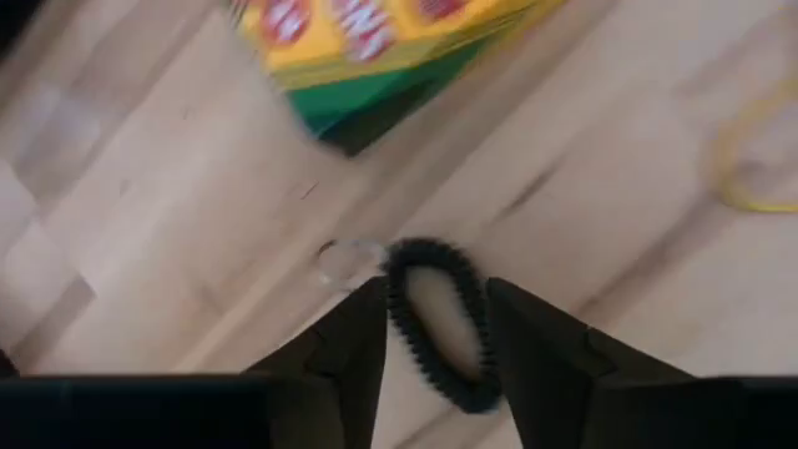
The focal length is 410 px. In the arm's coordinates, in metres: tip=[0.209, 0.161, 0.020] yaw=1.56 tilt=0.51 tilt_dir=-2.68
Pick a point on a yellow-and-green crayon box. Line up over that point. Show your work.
Yellow-and-green crayon box: pixel (362, 55)
Spot straight below the gripper: (452, 292)
Gap right in the picture ≈ -0.020 m
Gap up in the picture ≈ 0.068 m
Picture right, in the arm's axes = (cos(yaw), sin(yaw)) = (cos(1.56), sin(1.56)) = (0.011, 1.000)
Picture up, in the arm's axes = (-sin(yaw), cos(yaw)) = (-1.000, 0.011)
Move = gap right × picture right + gap up × picture up = -0.020 × (0.011, 1.000) + 0.068 × (-1.000, 0.011) = (-0.068, -0.019) m
Goal = tip + move = (0.209, 0.161) + (-0.068, -0.019) = (0.141, 0.142) m
Length of the move = √((-0.068)² + (-0.019)²) = 0.071 m
Lined up before the move (within 0.02 m)? 0.071 ≥ 0.02, so no
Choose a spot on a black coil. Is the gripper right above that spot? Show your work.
Black coil: pixel (414, 253)
Spot straight below the gripper: (452, 292)
Gap right in the picture ≈ -0.012 m
Gap up in the picture ≈ 0.014 m
Picture right, in the arm's axes = (cos(yaw), sin(yaw)) = (cos(1.56), sin(1.56)) = (0.011, 1.000)
Picture up, in the arm's axes = (-sin(yaw), cos(yaw)) = (-1.000, 0.011)
Move = gap right × picture right + gap up × picture up = -0.012 × (0.011, 1.000) + 0.014 × (-1.000, 0.011) = (-0.014, -0.012) m
Goal = tip + move = (0.209, 0.161) + (-0.014, -0.012) = (0.195, 0.149) m
Length of the move = √((-0.014)² + (-0.012)²) = 0.018 m
Lined up (within 0.02 m)? 0.018 < 0.02, so yes
